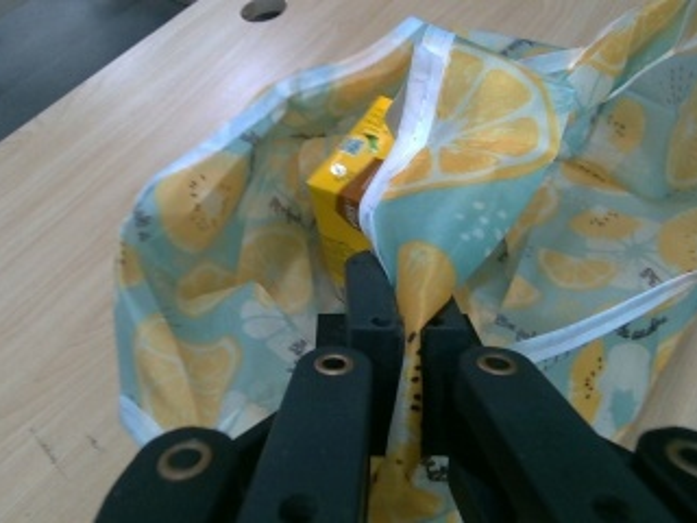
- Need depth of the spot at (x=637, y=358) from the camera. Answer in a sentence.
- The spot at (x=637, y=358) sits about 18.3 cm away.
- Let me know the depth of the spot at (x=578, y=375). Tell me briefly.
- Around 18.0 cm.
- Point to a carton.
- (x=349, y=184)
